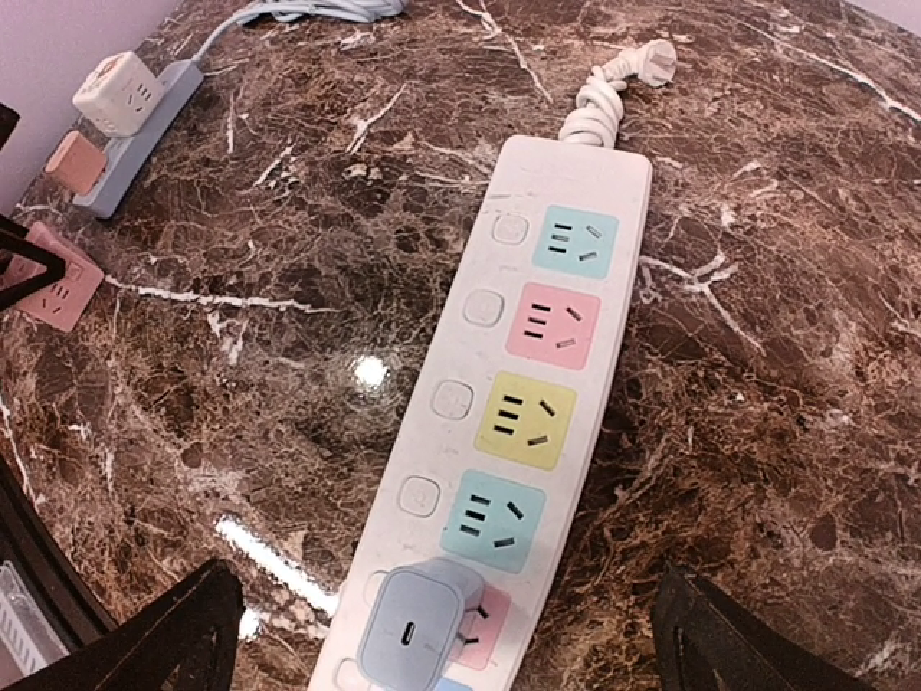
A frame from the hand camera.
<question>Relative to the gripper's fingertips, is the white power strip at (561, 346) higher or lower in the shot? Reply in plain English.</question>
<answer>In the shot, the white power strip at (561, 346) appears higher than the gripper's fingertips.</answer>
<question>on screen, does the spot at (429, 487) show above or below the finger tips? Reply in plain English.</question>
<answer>In the photo, the spot at (429, 487) is above the finger tips.</answer>
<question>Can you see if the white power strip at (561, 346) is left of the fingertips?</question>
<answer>no</answer>
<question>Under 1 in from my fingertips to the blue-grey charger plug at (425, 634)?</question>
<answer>no</answer>
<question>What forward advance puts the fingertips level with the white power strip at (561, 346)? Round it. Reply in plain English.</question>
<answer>The along-axis distance from the fingertips to the white power strip at (561, 346) works out to 5 in.</answer>
